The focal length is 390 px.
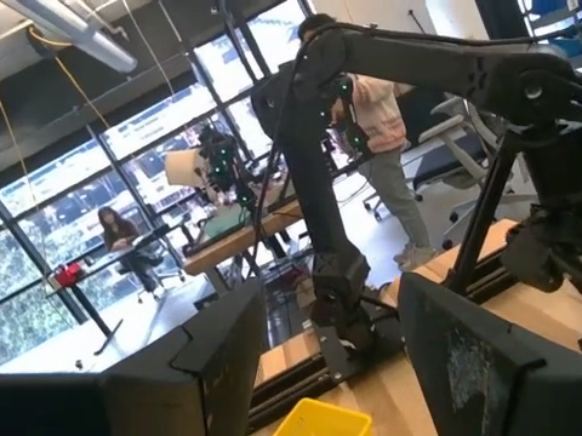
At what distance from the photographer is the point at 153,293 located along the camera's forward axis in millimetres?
4102

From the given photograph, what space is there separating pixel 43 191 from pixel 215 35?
2.217m

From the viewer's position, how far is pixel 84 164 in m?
3.777

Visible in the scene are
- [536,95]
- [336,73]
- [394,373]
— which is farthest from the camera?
[394,373]

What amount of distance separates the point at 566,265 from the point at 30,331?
4811 mm

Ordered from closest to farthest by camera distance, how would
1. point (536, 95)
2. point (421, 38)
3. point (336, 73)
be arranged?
point (536, 95) → point (421, 38) → point (336, 73)

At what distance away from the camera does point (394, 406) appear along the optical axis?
0.477 m

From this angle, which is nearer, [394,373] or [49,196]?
[394,373]

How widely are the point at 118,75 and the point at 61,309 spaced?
2.396m

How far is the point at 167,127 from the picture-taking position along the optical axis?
149.42 inches

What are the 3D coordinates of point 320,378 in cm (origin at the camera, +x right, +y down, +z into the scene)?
(4.4, 23.6, 57.3)

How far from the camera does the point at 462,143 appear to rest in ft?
6.959

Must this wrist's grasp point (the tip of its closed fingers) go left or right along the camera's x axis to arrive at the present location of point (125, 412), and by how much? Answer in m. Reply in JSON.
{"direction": "left", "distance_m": 0.028}

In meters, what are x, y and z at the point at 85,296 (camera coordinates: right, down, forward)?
(-2.102, 0.801, 4.030)

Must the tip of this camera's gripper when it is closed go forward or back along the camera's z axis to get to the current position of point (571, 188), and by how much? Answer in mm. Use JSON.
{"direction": "forward", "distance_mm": 225}

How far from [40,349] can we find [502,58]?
494.1 centimetres

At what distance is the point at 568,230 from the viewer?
0.340 m

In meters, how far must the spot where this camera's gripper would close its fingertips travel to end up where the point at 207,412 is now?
0.056

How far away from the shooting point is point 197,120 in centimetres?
380.3

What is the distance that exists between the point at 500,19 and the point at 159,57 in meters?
3.727

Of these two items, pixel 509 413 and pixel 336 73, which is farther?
pixel 336 73

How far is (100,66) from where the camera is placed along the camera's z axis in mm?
3655

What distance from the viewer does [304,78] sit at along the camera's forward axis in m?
0.407

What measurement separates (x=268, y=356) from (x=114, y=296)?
3.831 m

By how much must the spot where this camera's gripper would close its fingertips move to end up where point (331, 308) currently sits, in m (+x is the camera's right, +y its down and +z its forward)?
(0.044, 0.106, 0.436)

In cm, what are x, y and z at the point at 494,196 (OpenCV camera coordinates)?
(27.9, -2.9, 53.0)

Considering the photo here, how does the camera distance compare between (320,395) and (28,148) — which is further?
(28,148)
